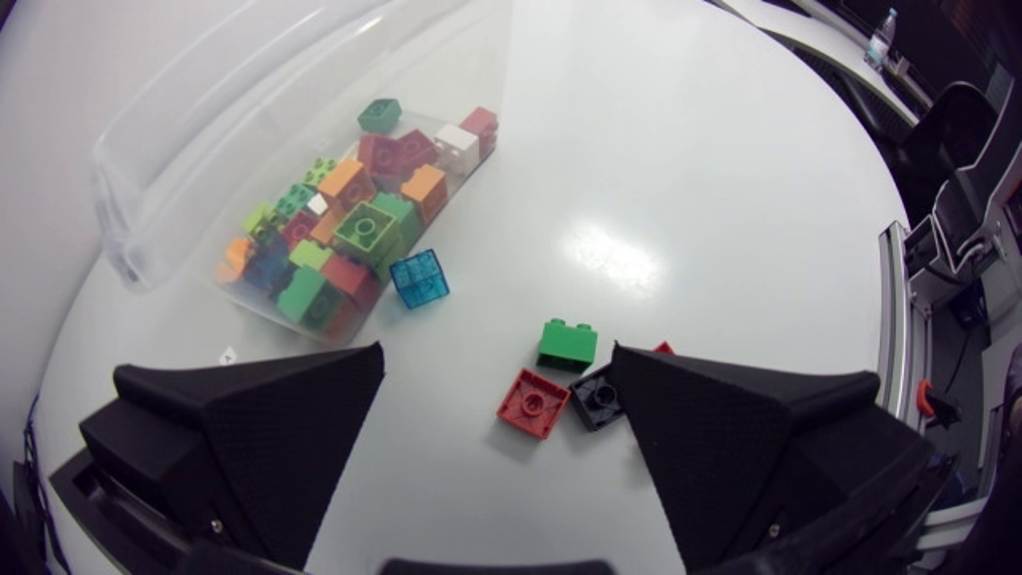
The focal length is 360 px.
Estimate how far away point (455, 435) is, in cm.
20.3
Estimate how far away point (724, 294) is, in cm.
23.9
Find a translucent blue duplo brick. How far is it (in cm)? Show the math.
Pixel: (420, 281)
Endpoints: (396, 288), (441, 270)
Span in pixels = √((441 - 396)² + (288 - 270)²) = 48 px
Real span ≈ 3.0 cm
Distance from the camera = focal length × real span / span in pixels = 360 × 3.0 / 48 = 22.5 cm
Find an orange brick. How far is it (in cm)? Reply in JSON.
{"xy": [423, 189], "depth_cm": 24.3}
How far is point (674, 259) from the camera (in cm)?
25.6
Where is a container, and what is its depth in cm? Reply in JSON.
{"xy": [431, 61], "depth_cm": 17.2}
